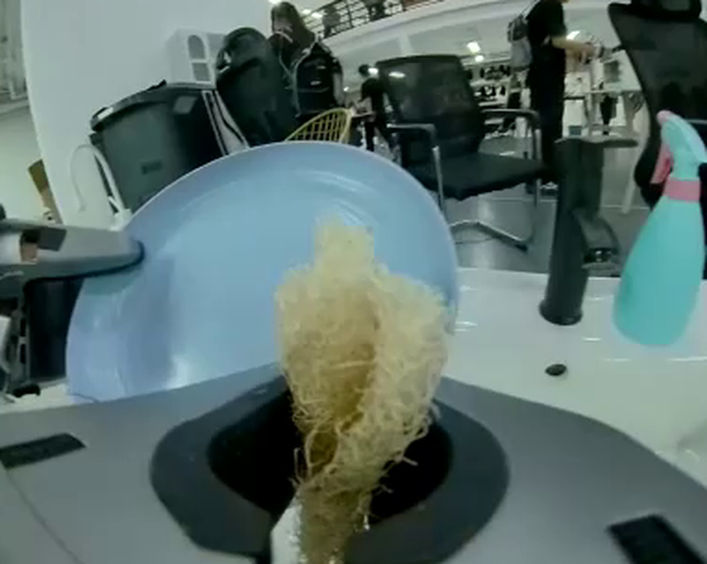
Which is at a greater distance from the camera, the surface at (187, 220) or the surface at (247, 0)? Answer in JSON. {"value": "surface at (247, 0)"}
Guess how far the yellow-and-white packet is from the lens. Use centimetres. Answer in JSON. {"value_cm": null}
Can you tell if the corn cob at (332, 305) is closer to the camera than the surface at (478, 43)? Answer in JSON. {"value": null}
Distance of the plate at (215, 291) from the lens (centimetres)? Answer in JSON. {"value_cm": 19.3}
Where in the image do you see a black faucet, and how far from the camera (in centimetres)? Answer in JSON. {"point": [567, 235], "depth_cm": 21.4}
